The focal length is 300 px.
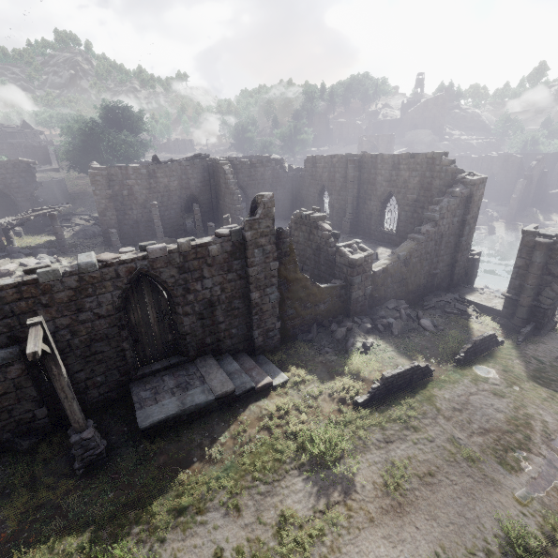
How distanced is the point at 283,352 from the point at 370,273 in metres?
6.10

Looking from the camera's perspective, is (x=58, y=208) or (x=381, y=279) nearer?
(x=381, y=279)

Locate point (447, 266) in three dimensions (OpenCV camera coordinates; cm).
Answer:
(1143, -83, 2017)

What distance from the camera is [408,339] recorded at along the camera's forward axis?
49.2ft

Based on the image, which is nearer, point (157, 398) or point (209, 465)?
point (209, 465)

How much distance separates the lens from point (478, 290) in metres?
20.1

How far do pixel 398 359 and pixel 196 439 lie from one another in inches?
353

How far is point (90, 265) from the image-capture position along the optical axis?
9025mm

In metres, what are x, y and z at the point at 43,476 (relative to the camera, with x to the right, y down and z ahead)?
(-6.69, 5.63, 8.63)

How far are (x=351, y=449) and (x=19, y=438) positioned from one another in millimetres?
10232

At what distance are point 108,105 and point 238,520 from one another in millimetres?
53958

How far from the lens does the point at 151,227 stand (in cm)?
2816

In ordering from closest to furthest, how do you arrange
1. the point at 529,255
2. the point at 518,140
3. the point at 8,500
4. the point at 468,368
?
1. the point at 8,500
2. the point at 468,368
3. the point at 529,255
4. the point at 518,140

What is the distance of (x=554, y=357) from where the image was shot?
13.9 meters

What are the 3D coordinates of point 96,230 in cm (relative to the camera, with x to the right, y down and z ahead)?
(-1812, -485, 2996)

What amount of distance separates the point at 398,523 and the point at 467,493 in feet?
7.14

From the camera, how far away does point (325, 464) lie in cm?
846

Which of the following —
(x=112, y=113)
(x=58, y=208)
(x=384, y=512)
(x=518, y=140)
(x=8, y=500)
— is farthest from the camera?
(x=518, y=140)

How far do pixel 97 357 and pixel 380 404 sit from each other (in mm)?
9974

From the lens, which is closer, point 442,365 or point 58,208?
point 442,365

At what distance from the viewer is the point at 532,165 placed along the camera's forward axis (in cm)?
4107

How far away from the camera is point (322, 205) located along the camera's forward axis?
31731 millimetres

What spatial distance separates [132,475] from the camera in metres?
8.57
